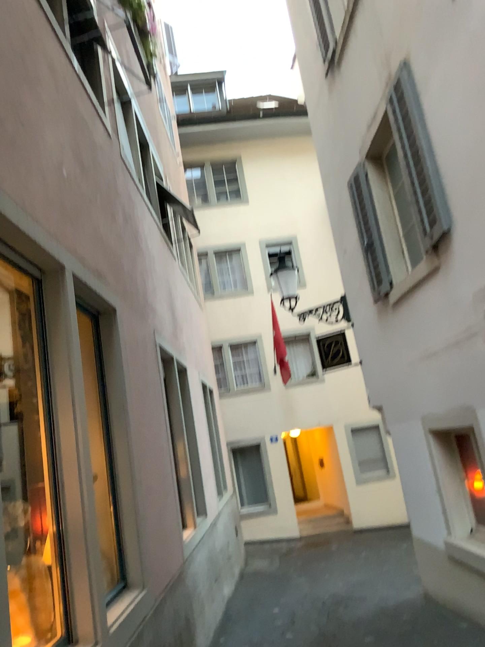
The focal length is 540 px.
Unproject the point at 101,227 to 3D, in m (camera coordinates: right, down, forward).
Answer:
(-1.09, -0.69, 4.18)

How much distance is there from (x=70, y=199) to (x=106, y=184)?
1.19 metres

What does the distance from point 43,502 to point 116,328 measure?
1.58m

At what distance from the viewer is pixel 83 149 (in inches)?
159

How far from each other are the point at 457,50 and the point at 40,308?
3235 millimetres

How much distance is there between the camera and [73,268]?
10.8 feet

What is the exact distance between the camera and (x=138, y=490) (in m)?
3.91

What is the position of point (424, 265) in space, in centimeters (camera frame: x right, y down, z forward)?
(159, -45, 468)

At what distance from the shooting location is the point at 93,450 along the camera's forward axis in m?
3.88

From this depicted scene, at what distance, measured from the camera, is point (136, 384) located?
14.2 feet

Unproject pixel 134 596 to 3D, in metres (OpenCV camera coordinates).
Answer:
(-0.66, 1.72, 3.31)

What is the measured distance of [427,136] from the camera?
4258mm

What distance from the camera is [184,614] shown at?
14.6 feet

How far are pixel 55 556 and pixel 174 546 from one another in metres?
1.91

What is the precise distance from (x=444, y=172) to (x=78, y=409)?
3157 millimetres

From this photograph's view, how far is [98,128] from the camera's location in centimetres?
478

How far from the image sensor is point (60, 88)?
146 inches
